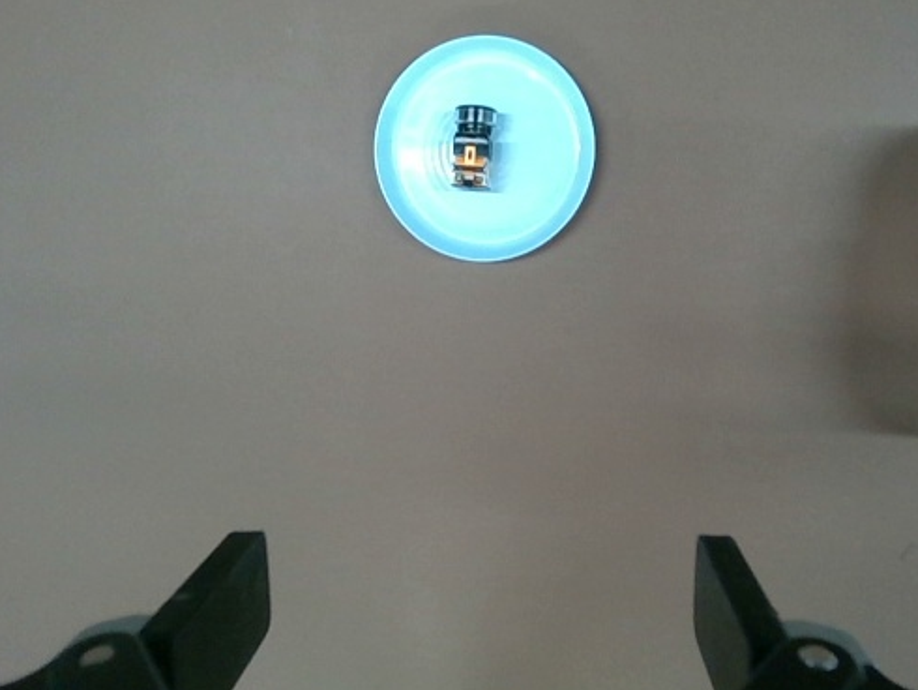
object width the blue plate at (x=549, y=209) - 0.185 m
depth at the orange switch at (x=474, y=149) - 0.589 m
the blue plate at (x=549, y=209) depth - 0.613 m
